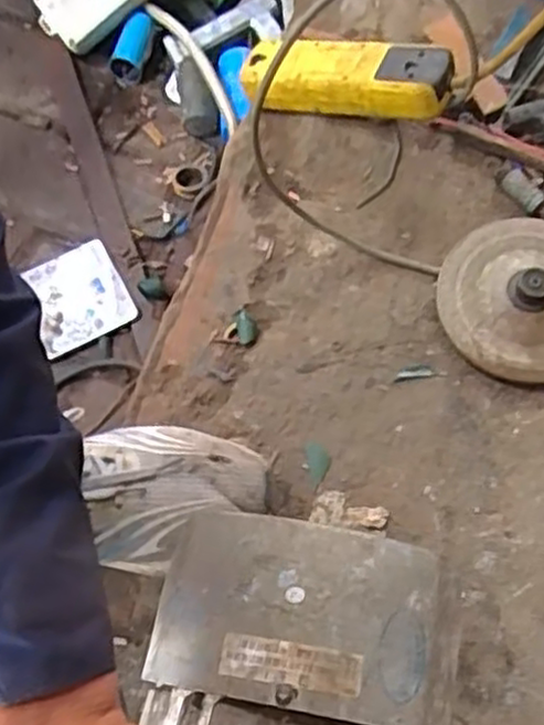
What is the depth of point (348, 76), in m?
0.646
